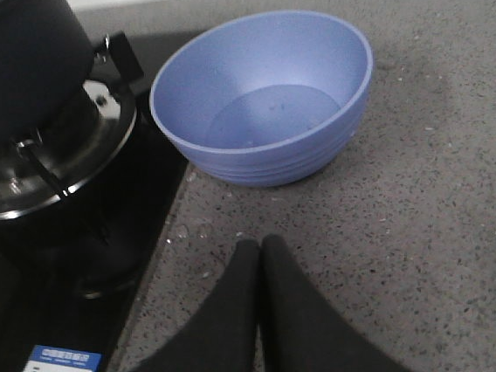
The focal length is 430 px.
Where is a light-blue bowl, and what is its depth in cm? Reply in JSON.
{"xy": [258, 100], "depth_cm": 34.9}
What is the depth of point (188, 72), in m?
0.322
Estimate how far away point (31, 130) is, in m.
0.306
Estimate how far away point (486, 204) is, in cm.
26.1
